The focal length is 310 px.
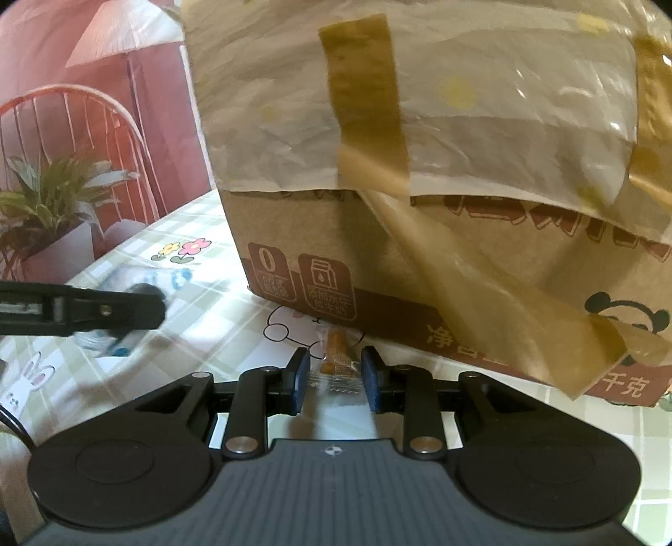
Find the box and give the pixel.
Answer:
(420, 210)

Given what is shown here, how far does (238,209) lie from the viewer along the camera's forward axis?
0.606ft

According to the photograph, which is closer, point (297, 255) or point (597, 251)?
point (597, 251)

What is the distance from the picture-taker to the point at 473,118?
0.084 m

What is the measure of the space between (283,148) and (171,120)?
47.4 cm

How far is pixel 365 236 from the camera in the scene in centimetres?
14.2

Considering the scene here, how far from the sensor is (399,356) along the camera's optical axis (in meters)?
0.168

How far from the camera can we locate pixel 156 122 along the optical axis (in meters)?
0.435

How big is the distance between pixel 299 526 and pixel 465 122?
112 millimetres

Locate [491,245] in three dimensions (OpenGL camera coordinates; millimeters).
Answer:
(59, 12, -108)

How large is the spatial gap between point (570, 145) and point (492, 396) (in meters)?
0.079

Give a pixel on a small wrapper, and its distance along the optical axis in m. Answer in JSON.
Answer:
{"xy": [336, 361], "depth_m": 0.147}

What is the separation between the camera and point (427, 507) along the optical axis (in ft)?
0.128

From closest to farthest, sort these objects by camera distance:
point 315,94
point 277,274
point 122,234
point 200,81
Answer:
point 315,94, point 200,81, point 277,274, point 122,234

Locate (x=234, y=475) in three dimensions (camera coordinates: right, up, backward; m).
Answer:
(-0.018, -0.036, -0.047)

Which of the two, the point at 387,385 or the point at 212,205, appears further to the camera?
the point at 212,205

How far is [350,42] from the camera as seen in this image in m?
0.089

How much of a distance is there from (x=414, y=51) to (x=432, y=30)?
1.0cm

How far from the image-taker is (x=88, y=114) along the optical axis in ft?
1.074
